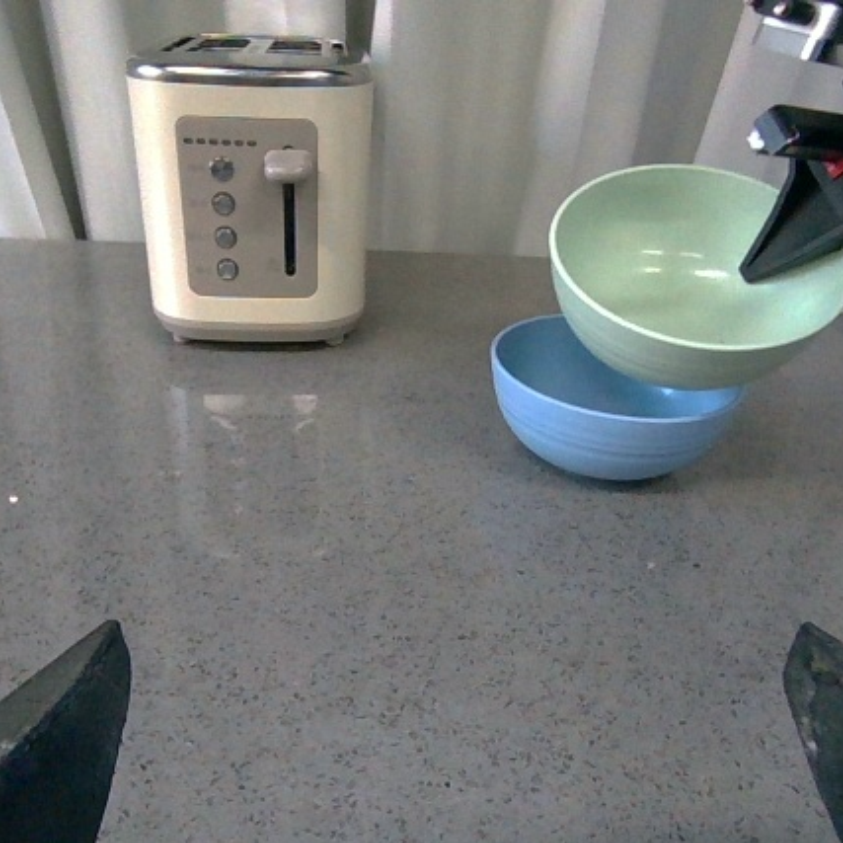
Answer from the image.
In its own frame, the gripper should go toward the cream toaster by 83 mm left and 20 mm up.
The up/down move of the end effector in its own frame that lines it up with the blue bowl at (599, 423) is 95 mm down.
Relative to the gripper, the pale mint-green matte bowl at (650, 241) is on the right.
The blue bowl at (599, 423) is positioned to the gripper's right.
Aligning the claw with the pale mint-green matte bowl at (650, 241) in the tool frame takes 146 mm right and 33 mm down.
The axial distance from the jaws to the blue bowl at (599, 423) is 268 mm.
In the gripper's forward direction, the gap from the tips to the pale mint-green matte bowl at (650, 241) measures 373 mm.
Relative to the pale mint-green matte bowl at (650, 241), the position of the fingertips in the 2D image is lower.
